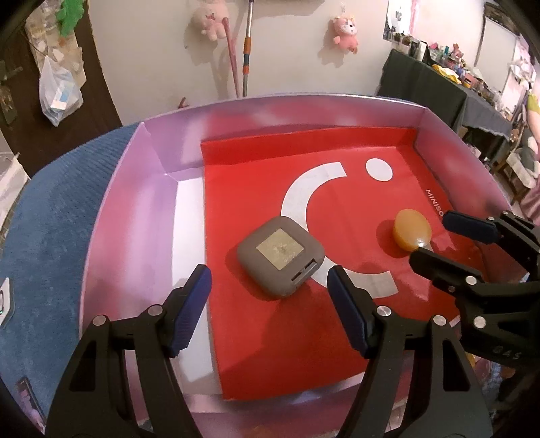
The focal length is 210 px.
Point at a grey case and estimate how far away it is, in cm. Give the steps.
Location: (280, 256)
Endpoints: (254, 280), (305, 230)
Apparent size = √((305 - 254)² + (280 - 230)²) = 71 px
Physical size ≈ 4.8 cm
Depth = focal length · physical size / apparent size = 210 · 4.8 / 71 = 14.2 cm
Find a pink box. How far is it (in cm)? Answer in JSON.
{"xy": [135, 209], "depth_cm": 13.2}
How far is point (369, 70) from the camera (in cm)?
105.7
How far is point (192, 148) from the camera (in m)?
0.183
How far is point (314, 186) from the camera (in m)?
0.186
